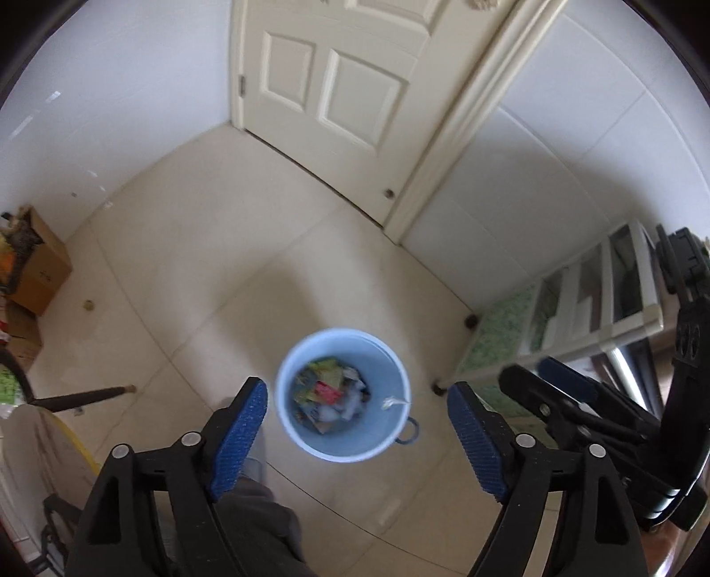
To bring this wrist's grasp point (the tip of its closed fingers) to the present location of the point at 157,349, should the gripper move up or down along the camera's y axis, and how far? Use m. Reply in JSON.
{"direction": "down", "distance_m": 0.127}

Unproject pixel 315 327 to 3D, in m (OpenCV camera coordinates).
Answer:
(-0.103, 0.097, 0.824)

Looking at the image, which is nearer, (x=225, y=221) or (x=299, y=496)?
(x=299, y=496)

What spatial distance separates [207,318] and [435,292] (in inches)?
30.23

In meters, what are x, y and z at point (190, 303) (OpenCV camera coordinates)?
(-0.482, 0.025, 0.737)

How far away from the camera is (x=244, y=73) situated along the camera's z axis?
0.736m

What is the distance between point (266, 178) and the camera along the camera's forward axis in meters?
0.926

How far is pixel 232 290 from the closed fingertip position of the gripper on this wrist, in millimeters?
747

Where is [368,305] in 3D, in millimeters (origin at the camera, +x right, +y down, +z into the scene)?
(60, 31, 887)

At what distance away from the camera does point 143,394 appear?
2.015ft

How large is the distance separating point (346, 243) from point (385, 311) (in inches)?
10.44

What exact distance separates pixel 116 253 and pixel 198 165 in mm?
453

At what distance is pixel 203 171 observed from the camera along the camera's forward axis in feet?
2.848

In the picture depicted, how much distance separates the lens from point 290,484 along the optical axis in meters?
0.617

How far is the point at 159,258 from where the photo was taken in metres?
0.741

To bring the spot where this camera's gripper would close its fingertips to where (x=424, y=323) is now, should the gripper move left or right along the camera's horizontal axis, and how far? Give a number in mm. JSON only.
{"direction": "right", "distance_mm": 259}

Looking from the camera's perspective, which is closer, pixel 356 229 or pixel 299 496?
pixel 299 496

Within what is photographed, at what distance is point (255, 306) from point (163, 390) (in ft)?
1.281

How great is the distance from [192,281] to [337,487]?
0.753 m

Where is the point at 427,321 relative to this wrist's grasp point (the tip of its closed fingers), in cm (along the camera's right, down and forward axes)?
(26.9, 5.4, 79.6)

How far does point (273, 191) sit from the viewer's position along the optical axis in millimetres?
920

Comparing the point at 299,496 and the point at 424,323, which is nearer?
the point at 299,496

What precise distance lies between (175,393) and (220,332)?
23.7 cm

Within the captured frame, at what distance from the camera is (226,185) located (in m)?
0.879

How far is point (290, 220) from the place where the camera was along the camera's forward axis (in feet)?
2.965
